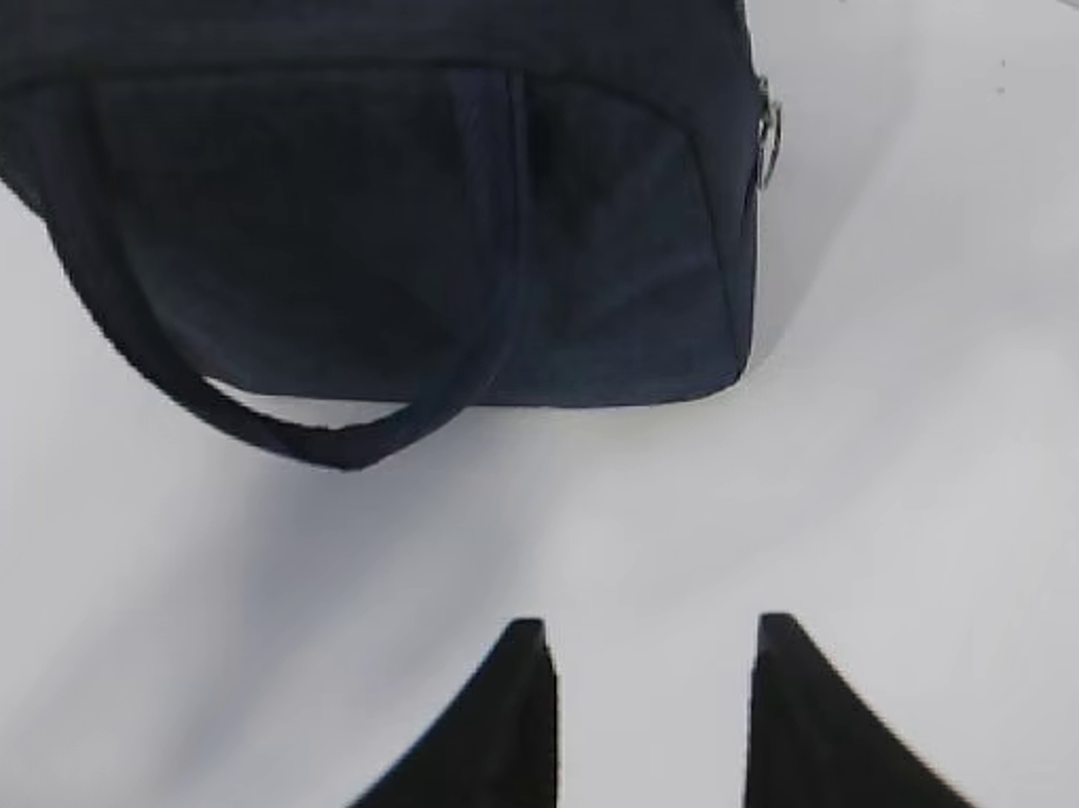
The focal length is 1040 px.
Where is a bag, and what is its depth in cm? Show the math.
Position in the image: (434, 206)
Edges: (51, 234), (754, 234)
Apparent span = 754 − 51 = 703 px
Real span ≈ 17.4 cm
Depth = focal length × real span ÷ apparent span = 1040 × 17.4 ÷ 703 = 25.7 cm
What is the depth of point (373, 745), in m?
0.39
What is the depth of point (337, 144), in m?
0.23
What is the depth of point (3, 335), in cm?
47.2
